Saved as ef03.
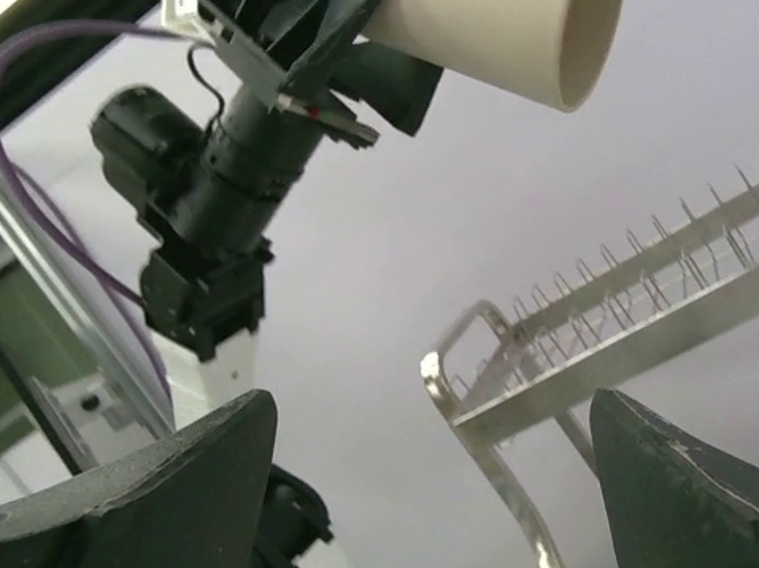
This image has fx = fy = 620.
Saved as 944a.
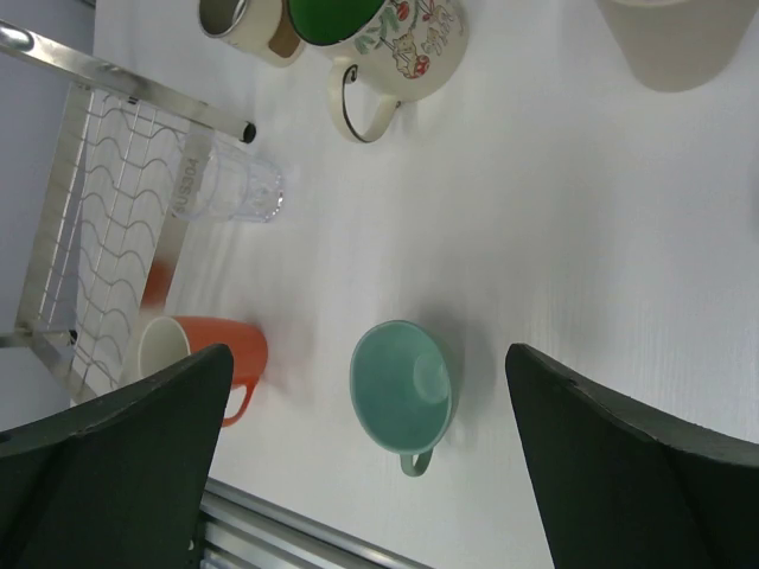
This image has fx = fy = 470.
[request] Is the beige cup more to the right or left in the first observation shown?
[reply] Right
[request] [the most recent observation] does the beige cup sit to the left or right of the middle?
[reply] Left
